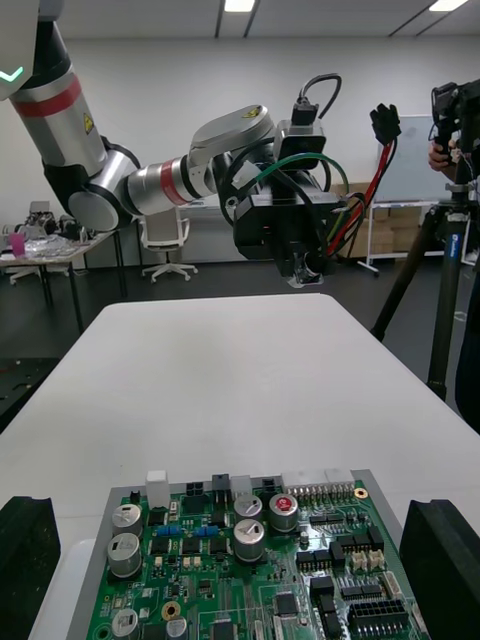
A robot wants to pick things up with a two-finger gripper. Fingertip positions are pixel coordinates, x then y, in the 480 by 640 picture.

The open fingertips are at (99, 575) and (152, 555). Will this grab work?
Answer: Yes

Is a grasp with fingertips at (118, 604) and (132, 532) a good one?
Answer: No

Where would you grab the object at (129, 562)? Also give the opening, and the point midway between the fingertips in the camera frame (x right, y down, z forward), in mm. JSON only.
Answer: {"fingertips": [[81, 566], [171, 557]], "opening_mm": 51, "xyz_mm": [-62, 138, 223]}

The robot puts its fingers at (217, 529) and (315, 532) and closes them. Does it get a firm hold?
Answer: Yes

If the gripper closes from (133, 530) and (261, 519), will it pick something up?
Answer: No

